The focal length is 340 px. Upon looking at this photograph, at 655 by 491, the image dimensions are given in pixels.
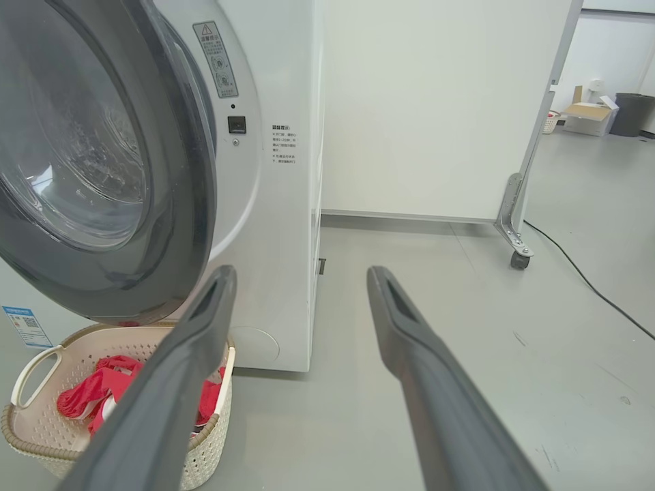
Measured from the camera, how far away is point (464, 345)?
2.262 feet

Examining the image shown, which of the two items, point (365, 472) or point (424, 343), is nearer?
point (424, 343)

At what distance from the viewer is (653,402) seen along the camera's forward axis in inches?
23.60

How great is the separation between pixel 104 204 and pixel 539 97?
0.95 meters

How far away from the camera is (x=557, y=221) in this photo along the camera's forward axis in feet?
3.91

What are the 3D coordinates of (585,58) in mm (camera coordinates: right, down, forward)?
(1716, -1245, 2354)

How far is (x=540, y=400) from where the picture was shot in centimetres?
59.4

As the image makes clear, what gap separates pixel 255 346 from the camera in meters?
0.53

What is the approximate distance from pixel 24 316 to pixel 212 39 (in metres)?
0.55

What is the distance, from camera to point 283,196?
39.4cm

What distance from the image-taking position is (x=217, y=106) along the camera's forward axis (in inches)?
13.97

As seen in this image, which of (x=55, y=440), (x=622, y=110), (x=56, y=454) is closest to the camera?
(x=56, y=454)

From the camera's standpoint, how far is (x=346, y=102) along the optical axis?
34.00 inches

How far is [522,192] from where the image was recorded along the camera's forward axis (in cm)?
98.3

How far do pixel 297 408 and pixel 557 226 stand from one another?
105.9 cm

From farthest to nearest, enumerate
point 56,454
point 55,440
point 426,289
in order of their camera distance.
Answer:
point 426,289 → point 55,440 → point 56,454

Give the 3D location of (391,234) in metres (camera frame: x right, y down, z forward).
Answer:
(0.191, -0.034, 1.063)

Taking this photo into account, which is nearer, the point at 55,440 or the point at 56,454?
the point at 56,454

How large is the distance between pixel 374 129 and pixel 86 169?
2.252 feet

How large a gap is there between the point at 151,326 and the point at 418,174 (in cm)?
77.6

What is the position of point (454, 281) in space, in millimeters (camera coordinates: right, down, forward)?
(309, 88, 874)

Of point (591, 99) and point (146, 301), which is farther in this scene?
point (591, 99)

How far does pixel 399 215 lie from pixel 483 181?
0.24 meters
